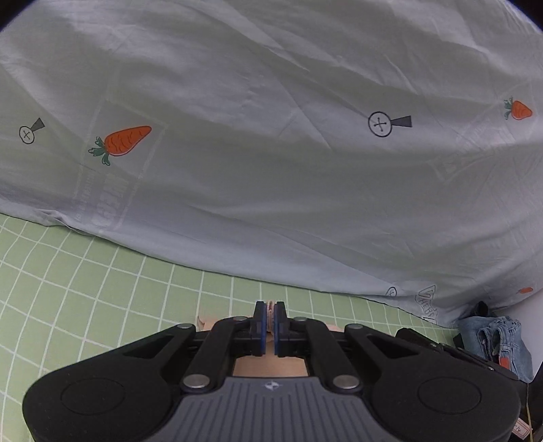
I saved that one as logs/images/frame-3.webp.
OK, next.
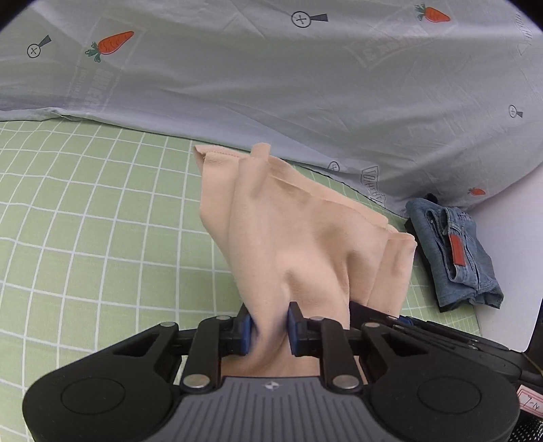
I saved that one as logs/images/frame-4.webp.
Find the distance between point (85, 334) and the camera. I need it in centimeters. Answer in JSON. {"answer_cm": 16.8}
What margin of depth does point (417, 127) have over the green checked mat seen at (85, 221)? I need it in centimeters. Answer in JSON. {"answer_cm": 17.2}
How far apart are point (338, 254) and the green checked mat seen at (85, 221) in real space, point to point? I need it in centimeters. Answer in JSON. {"answer_cm": 25.1}
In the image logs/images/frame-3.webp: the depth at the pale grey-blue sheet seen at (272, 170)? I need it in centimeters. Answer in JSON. {"answer_cm": 26.2}
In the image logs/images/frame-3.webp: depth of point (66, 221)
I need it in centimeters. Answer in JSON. {"answer_cm": 24.2}
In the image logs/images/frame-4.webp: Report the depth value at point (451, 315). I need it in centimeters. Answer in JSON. {"answer_cm": 46.9}
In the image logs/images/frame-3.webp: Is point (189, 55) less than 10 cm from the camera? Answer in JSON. {"answer": false}
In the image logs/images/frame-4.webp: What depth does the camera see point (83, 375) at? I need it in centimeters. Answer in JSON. {"answer_cm": 5.1}
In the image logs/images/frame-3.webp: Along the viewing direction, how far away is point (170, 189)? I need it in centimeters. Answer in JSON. {"answer_cm": 26.9}
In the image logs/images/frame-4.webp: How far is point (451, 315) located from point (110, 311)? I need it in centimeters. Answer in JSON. {"answer_cm": 64.0}
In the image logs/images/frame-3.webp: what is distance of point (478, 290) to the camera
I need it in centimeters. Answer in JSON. {"answer_cm": 39.1}
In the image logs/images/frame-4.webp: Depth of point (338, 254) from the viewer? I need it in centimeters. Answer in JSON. {"answer_cm": 17.3}
